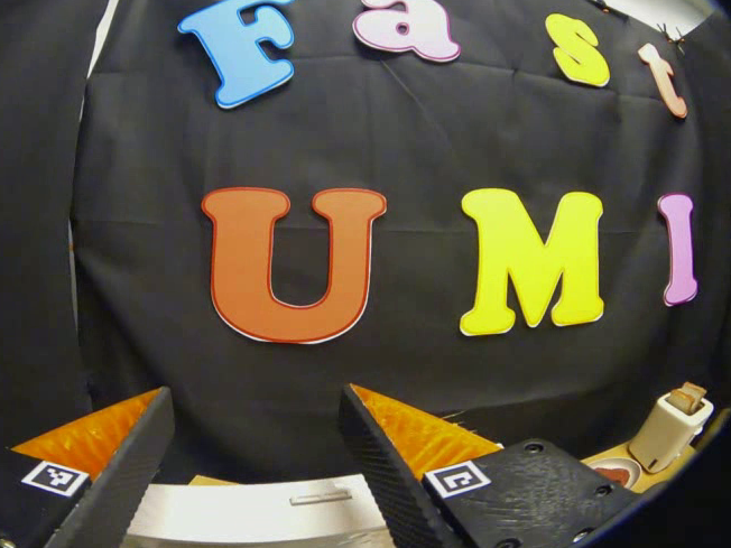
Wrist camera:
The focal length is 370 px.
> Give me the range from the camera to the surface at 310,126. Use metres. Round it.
0.55 metres
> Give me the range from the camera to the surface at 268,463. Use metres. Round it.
0.55 metres
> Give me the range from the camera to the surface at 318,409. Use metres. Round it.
0.56 metres
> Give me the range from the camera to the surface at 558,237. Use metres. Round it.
0.60 metres
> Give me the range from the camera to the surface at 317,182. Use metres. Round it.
0.55 metres
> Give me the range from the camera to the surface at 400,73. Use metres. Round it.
0.56 metres
